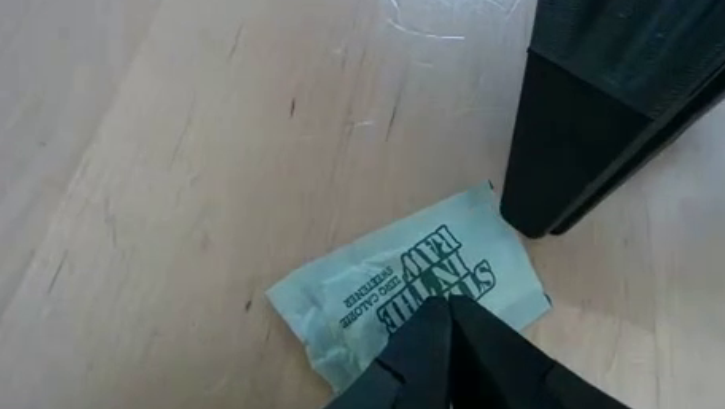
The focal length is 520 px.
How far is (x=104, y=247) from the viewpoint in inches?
3.61

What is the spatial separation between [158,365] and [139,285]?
0.047 feet

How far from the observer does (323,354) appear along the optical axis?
0.097m

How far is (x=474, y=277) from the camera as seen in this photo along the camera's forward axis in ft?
0.377

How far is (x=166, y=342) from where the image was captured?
89 mm

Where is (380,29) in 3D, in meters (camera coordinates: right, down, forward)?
(0.005, -0.045, 0.134)

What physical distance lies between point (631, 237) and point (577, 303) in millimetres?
30

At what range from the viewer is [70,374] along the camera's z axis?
0.083 metres

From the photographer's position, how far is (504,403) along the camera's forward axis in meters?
0.062

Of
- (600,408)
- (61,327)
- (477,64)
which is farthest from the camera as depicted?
(477,64)

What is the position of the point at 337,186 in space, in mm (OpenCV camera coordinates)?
(-5, -4, 113)

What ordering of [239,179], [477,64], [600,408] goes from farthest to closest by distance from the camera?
[477,64], [239,179], [600,408]

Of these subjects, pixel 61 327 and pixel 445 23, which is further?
pixel 445 23

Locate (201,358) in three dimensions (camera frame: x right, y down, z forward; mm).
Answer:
(-28, 27, 90)

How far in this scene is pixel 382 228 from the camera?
112 mm

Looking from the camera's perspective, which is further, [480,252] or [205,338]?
[480,252]

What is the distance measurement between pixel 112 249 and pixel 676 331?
0.451 feet

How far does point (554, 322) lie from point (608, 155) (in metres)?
0.042

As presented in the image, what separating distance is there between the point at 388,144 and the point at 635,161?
53 mm

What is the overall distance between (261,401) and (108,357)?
2.7 centimetres

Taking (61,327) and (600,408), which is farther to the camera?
(61,327)

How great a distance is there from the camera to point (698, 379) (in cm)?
13.0

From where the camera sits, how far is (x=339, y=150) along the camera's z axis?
0.381 ft
